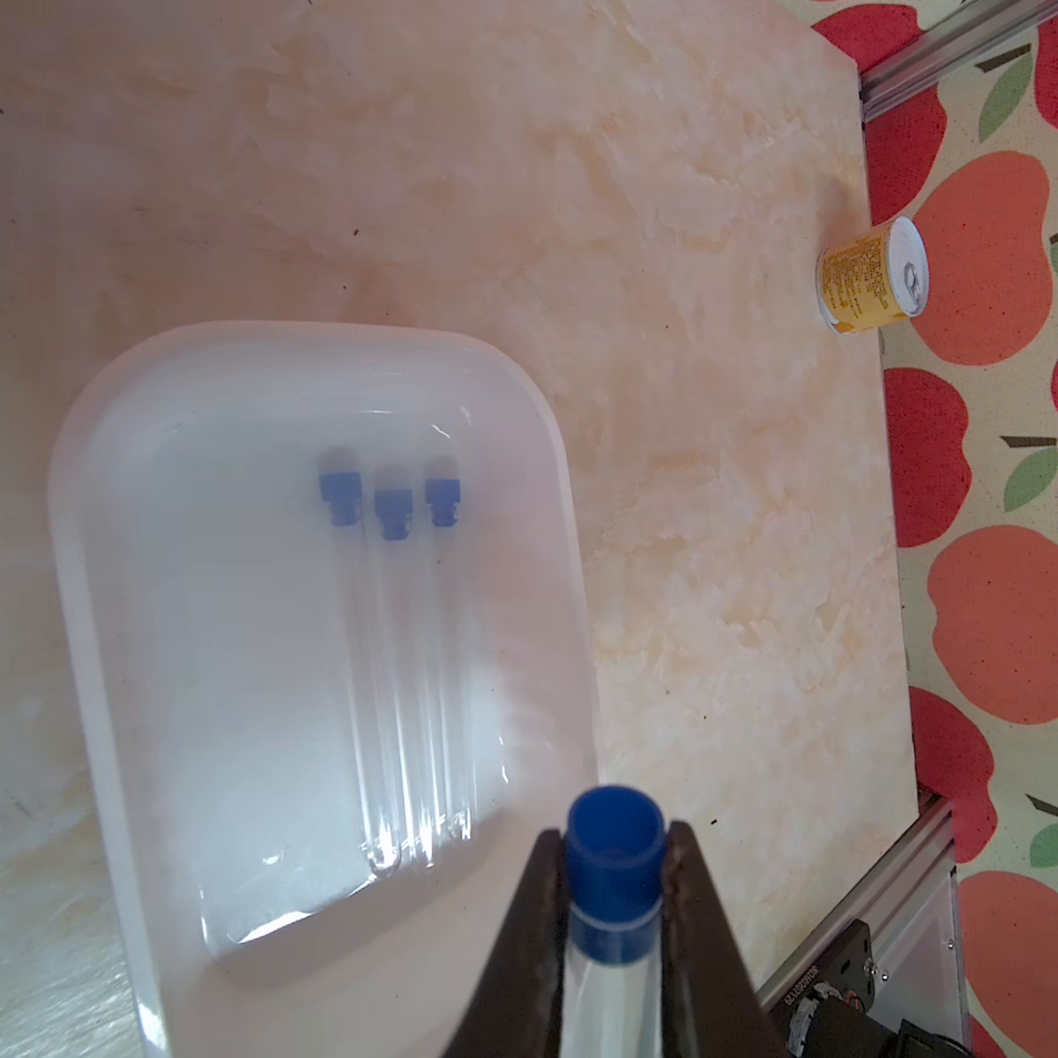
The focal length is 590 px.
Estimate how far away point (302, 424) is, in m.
0.24
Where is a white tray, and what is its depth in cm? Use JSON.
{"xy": [75, 549], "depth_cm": 15.0}
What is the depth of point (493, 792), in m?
0.29
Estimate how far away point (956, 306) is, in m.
0.61
